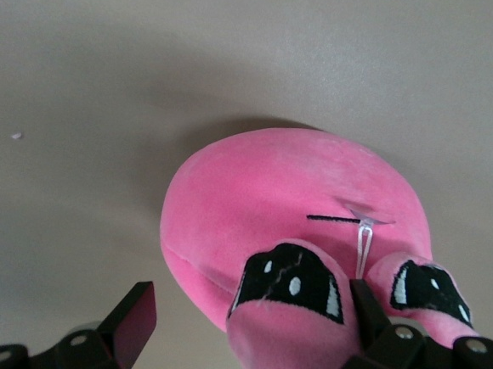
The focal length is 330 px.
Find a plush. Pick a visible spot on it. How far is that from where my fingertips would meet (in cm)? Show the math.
Where the fingertips would meet: at (252, 286), depth ~ 16.4 cm
Plush: at (269, 198), depth ~ 17.2 cm
Forward = object depth - fingertip depth = 17.2 - 16.4 = 0.8 cm
Right of the fingertips ~ 0.8 cm
Down from the fingertips ~ -4.3 cm
Distance = sqrt(forward**2 + right**2 + down**2) = sqrt(0.8**2 + 0.8**2 + (-4.3)**2) = 4.4 cm
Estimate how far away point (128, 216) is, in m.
0.292
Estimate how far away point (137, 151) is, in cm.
27.6
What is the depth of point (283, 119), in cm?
27.5
